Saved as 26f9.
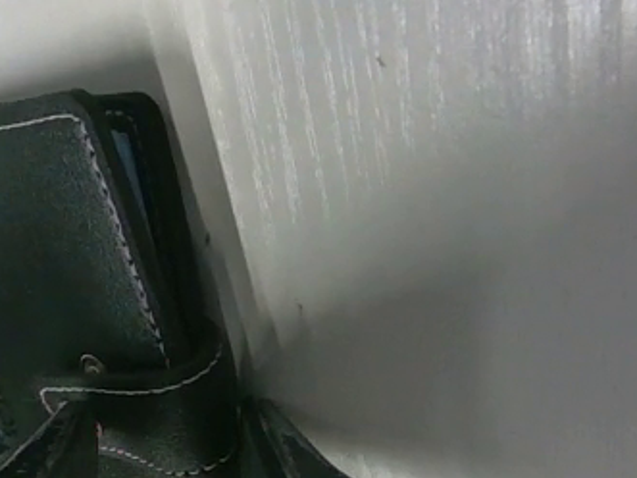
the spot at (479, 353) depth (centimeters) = 11.4
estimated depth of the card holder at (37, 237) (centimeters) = 14.4
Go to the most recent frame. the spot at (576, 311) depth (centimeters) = 10.3
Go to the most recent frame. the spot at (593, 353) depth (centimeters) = 10.4
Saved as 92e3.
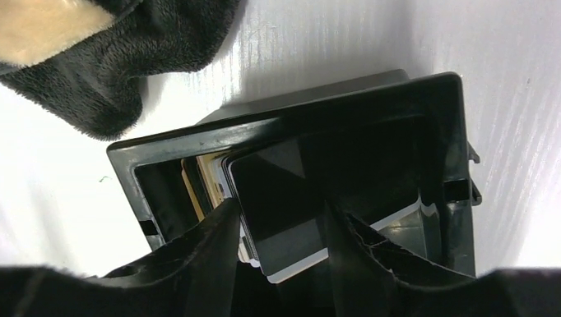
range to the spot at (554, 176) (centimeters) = 17.2
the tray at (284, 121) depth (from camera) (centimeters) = 11.1
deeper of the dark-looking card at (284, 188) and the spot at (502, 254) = spot at (502, 254)
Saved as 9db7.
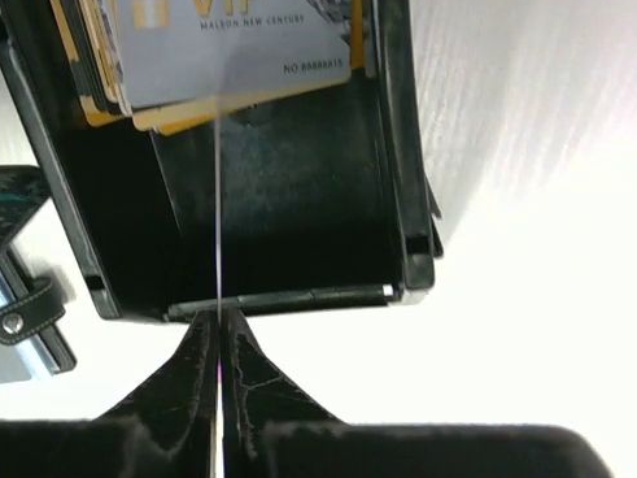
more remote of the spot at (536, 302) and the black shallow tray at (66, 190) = spot at (536, 302)
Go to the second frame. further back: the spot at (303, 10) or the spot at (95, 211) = spot at (95, 211)
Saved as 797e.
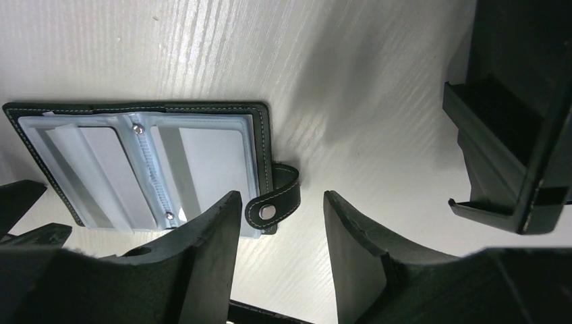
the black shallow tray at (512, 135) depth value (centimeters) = 9.6
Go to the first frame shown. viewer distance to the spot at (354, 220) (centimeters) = 11.8
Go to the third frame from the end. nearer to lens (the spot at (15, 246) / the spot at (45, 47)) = spot at (45, 47)
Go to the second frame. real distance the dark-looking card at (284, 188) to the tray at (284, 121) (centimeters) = 3.0
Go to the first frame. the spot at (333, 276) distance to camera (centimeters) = 12.5
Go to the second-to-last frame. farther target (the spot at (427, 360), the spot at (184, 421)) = spot at (427, 360)
